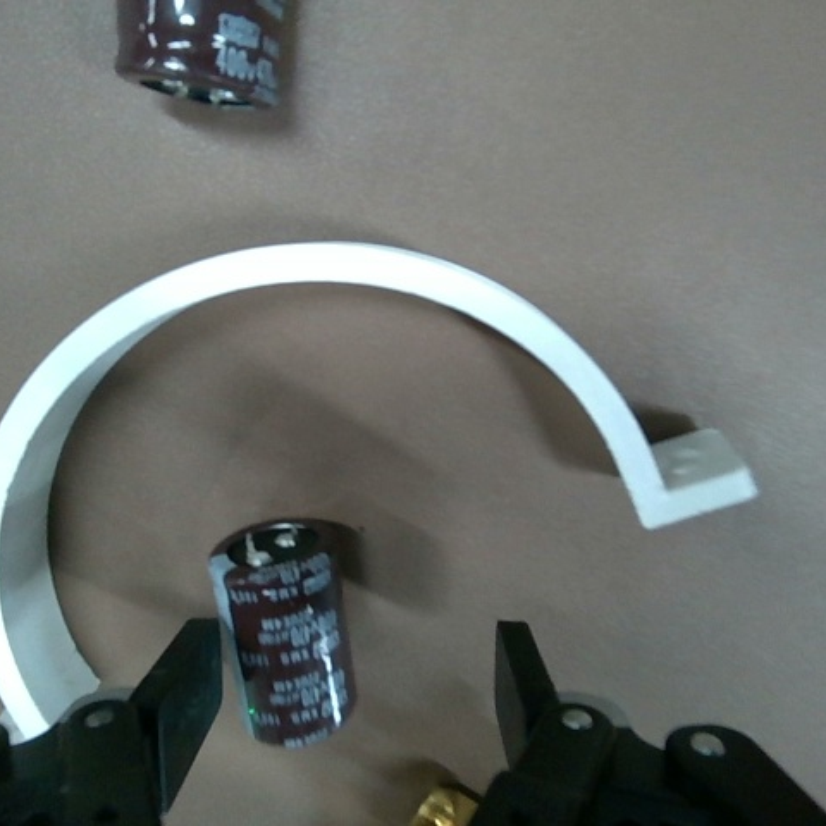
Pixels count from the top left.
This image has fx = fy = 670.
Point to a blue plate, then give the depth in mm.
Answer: No blue plate in view
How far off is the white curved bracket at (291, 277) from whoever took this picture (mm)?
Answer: 134 millimetres
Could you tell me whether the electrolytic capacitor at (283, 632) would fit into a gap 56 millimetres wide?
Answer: Yes
